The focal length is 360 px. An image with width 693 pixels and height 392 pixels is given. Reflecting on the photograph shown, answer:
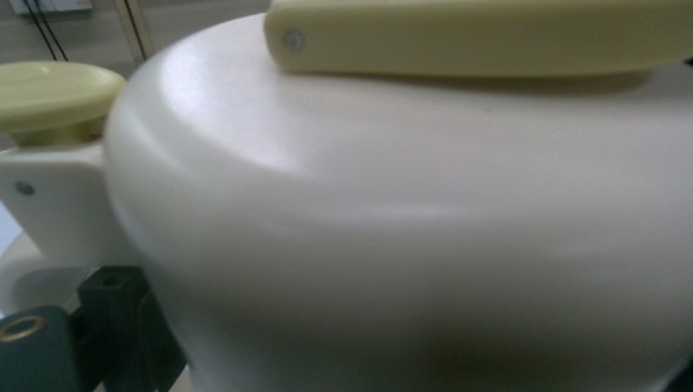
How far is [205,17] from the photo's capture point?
1.191 m

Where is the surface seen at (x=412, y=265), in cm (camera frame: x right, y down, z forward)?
(0.9, 0.9, 4.7)

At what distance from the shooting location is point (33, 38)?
3.168 ft

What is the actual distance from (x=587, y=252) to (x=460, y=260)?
0.017m

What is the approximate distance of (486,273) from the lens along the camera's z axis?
0.047 m

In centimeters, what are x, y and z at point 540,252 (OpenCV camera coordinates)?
(2.5, 0.7, 4.6)

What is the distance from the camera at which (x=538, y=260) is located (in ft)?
0.151

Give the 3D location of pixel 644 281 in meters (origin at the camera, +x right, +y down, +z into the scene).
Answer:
(0.038, 0.011, 0.045)

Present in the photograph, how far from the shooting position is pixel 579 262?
0.046 m

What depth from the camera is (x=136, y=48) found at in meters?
1.128

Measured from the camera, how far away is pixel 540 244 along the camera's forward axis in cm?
4.6

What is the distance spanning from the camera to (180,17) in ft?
3.784

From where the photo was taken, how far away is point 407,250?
0.048 metres
